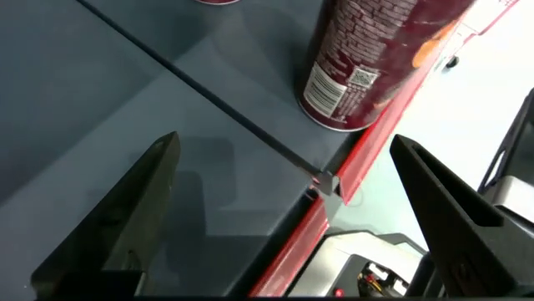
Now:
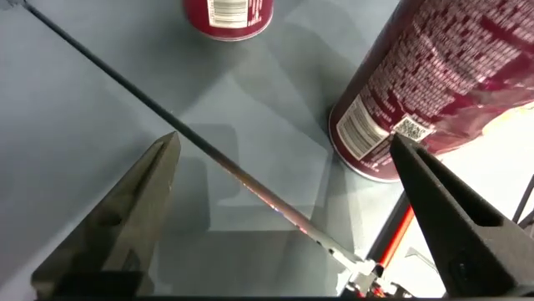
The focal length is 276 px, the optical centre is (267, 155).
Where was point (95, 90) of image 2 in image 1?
[106, 45]
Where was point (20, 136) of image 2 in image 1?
[45, 78]
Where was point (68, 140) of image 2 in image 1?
[84, 81]
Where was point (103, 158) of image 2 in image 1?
[113, 95]
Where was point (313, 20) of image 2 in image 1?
out of view
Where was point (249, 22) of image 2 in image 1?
out of view
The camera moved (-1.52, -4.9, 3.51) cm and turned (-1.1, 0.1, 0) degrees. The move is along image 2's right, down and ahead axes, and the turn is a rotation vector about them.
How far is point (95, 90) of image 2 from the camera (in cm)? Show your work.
Match in image 1: (106, 45)
Lens distortion: small
Without the rotation = (106, 45) rotated by (1.1, -0.1, 0) degrees = (104, 39)
Parallax in y = 39 − 90 = -51 px
Pixels from centre = 39 − 155 = -116 px
Depth = (focal length × move down − pixels from centre × move ahead) ÷ parallax = (276 × (-4.9) − (-116) × 3.51) ÷ (-51) = (-1352.4 − (-407.16)) ÷ (-51) = -945.24 ÷ (-51) = 18.5 cm
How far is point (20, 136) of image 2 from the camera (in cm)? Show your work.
Match in image 1: (45, 78)
Lens distortion: small
Without the rotation = (45, 78) rotated by (1.1, -0.1, 0) degrees = (43, 72)
Parallax in y = 72 − 136 = -64 px
Pixels from centre = 72 − 155 = -83 px
Depth = (focal length × move down − pixels from centre × move ahead) ÷ parallax = (276 × (-4.9) − (-83) × 3.51) ÷ (-64) = (-1352.4 − (-291.33)) ÷ (-64) = -1061.07 ÷ (-64) = 16.6 cm
